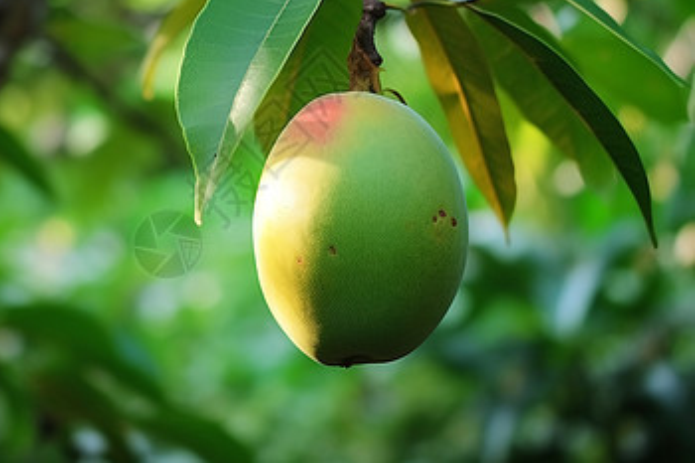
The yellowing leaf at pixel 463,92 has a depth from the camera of 77.5 centimetres.
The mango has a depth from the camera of 66.0 centimetres.
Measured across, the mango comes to 8.2 centimetres.
